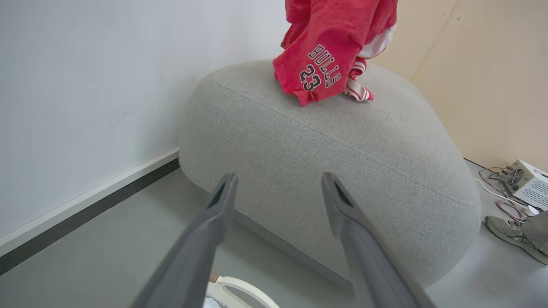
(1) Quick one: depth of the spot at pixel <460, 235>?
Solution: 0.291 m
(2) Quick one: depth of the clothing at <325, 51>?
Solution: 0.305 m
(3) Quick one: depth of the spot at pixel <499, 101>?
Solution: 1.043 m
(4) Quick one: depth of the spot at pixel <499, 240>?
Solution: 0.762 m
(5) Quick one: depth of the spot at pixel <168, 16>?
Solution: 0.382 m
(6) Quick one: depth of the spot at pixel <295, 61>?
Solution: 0.332 m
